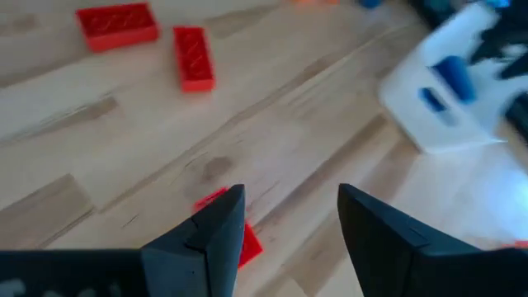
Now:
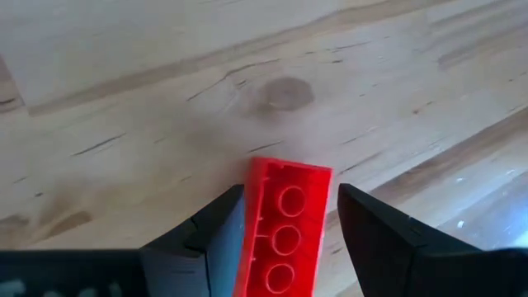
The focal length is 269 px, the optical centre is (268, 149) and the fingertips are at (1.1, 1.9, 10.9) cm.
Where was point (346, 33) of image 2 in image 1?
[240, 126]
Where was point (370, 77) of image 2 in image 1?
[260, 143]
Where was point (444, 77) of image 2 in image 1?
[305, 129]
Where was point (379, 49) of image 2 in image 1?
[259, 127]
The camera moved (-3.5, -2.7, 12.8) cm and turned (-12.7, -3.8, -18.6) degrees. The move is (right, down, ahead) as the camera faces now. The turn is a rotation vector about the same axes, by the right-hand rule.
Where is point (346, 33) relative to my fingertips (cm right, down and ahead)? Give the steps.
In image 1: (240, 126)
Lens distortion: small
Without the rotation = (240, 126) rotated by (12.7, 3.8, 18.6) degrees = (276, 60)
Parallax in x = 276 − 346 = -70 px
Pixels from centre = 276 − 268 = 8 px
Depth = (focal length × move right − pixels from centre × move ahead) / parallax = (269 × (-3.5) − 8 × 12.8) / (-70) = (-941.5 − 102.4) / (-70) = -1043.9 / (-70) = 14.9 cm
Right of the camera = (x − centre x) × depth / focal length = (346 − 268) × 14.9 / 269 = 4.3 cm
Down from the camera = (y − centre y) × depth / focal length = (33 − 149) × 14.9 / 269 = -6.4 cm
From the fingertips = (right, down, depth) − fingertips = (4.3, -6.4, 14.9) − (1.1, 1.9, 10.9) = (3.2, -8.3, 4.0) cm
If I closed now, would that point be between the fingertips? no
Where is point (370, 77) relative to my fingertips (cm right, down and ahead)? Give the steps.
In image 1: (260, 143)
Lens distortion: small
Without the rotation = (260, 143) rotated by (12.7, 3.8, 18.6) degrees = (290, 84)
Parallax in x = 290 − 370 = -80 px
Pixels from centre = 290 − 268 = 22 px
Depth = (focal length × move right − pixels from centre × move ahead) / parallax = (269 × (-3.5) − 22 × 12.8) / (-80) = (-941.5 − 281.6) / (-80) = -1223.1 / (-80) = 15.3 cm
Right of the camera = (x − centre x) × depth / focal length = (370 − 268) × 15.3 / 269 = 5.8 cm
Down from the camera = (y − centre y) × depth / focal length = (77 − 149) × 15.3 / 269 = -4.1 cm
From the fingertips = (right, down, depth) − fingertips = (5.8, -4.1, 15.3) − (1.1, 1.9, 10.9) = (4.7, -6.0, 4.4) cm
If I closed now, would that point be between the fingertips? no
